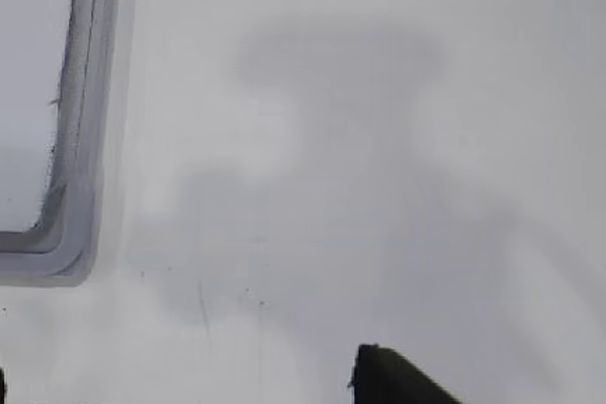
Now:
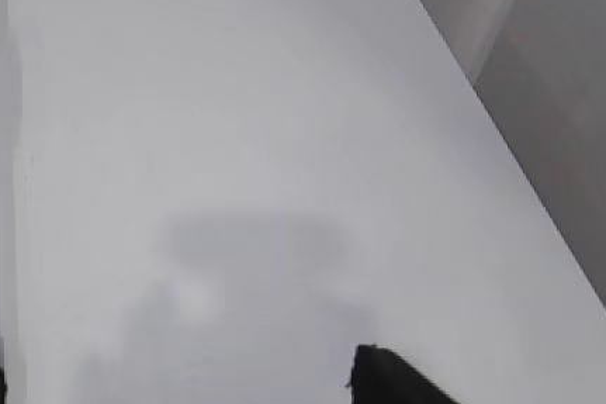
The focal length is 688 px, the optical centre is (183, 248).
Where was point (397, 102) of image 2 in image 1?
out of view
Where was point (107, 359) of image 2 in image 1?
[210, 213]
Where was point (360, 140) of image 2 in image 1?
[552, 4]
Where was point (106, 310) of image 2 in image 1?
[217, 158]
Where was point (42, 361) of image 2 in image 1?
[143, 201]
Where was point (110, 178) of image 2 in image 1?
[247, 1]
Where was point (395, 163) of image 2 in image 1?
[587, 43]
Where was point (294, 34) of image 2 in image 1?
out of view
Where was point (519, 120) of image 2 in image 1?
out of view
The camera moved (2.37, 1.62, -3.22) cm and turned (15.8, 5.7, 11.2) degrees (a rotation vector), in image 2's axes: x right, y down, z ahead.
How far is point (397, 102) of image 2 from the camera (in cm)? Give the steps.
Same point in image 1: out of view, so can't triangulate
Estimated depth ≈ 45.6 cm
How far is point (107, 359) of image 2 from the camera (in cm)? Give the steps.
Same point in image 1: (210, 213)
Lens distortion: small
Without the rotation = (210, 213) rotated by (-15.8, -5.7, -11.2) degrees = (153, 406)
Shift in y = 406 - 359 = 47 px
Pixels from centre = 406 - 248 = 158 px
Depth = (focal length * move down - pixels from centre * move ahead) / shift = (688 * 1.62 - 158 * (-3.22)) / 47 = (1114.56 - (-508.76)) / 47 = 1623.32 / 47 = 34.5 cm
